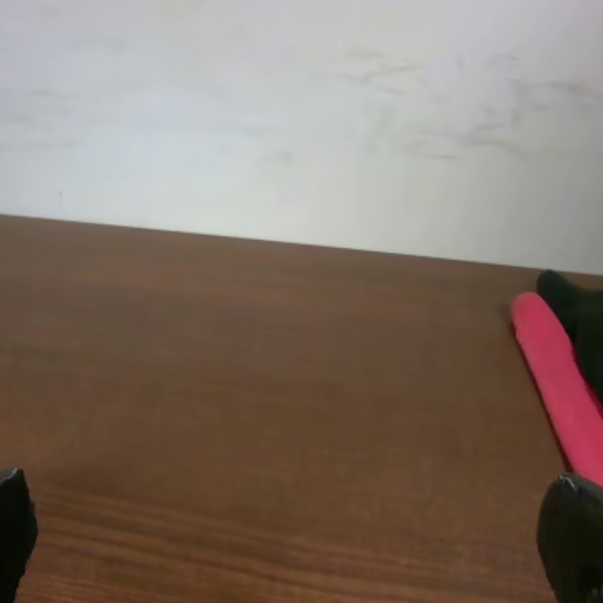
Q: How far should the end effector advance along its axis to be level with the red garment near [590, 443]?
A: 216 mm in the pointing direction.
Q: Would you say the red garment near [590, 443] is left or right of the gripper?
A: I'm going with right.
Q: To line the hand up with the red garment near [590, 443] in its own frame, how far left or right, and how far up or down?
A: Go 200 mm right and 164 mm down.
